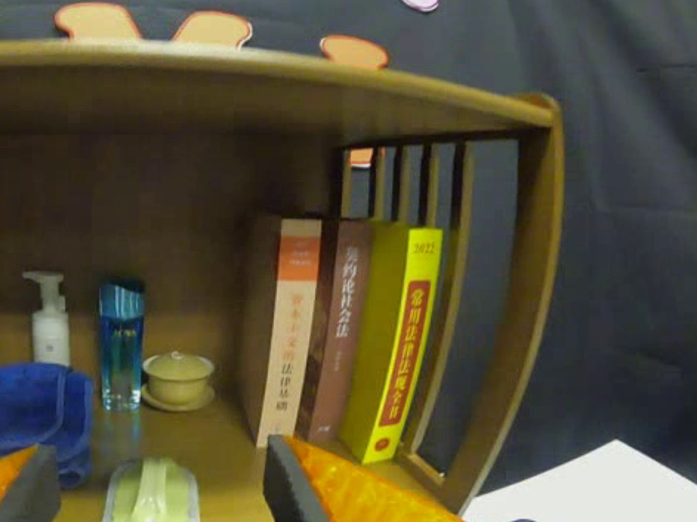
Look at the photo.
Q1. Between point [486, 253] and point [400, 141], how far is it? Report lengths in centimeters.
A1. 66

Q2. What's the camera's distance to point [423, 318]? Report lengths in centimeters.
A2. 46

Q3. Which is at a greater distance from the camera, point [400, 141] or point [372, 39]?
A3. point [372, 39]

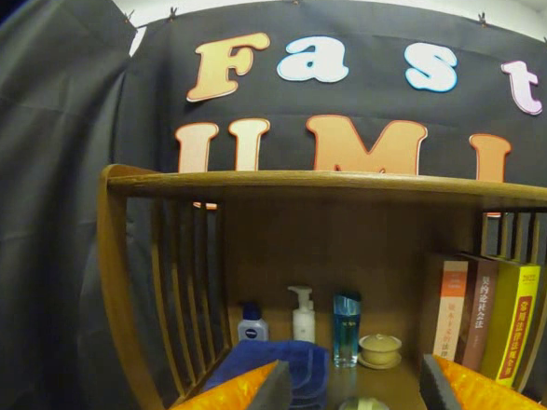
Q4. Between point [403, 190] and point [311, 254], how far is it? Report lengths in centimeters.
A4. 37

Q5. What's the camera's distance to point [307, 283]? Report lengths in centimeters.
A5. 60

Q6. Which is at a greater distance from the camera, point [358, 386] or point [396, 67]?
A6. point [396, 67]

